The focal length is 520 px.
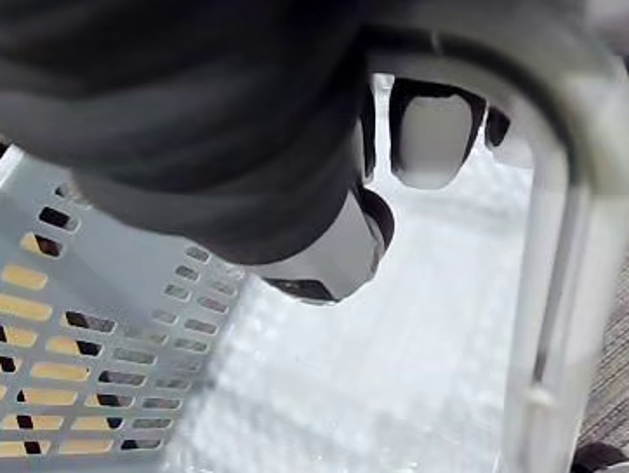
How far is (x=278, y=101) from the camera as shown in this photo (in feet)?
0.195

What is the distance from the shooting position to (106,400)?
34.0 cm

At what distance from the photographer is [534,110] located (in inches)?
2.41

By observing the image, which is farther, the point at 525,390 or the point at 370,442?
the point at 370,442

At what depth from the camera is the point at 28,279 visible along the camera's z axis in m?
0.284

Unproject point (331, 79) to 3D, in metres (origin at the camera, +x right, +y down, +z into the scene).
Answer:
(0.002, -0.019, 0.063)

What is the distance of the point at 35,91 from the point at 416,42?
4.3cm

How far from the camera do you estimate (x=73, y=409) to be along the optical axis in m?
0.326

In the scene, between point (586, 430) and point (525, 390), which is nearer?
point (525, 390)

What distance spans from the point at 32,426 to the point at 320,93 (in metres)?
0.318

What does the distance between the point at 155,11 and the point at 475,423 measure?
1.068 feet

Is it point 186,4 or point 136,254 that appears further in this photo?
point 136,254

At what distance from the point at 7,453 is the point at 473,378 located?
26.6 cm

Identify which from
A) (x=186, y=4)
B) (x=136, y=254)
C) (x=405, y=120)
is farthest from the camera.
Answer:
(x=136, y=254)

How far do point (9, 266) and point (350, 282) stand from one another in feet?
0.765

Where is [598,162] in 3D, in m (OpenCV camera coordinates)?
(0.034, -0.009, 0.062)

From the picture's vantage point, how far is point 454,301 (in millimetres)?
341

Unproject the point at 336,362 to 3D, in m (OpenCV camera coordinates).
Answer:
(0.015, 0.084, 0.362)

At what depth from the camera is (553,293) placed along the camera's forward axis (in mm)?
77

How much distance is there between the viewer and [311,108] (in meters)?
0.064

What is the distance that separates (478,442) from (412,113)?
0.277 m

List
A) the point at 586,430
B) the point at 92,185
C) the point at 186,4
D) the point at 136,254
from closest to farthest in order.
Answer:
the point at 186,4, the point at 92,185, the point at 136,254, the point at 586,430

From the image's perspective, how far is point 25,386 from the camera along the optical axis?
0.988ft
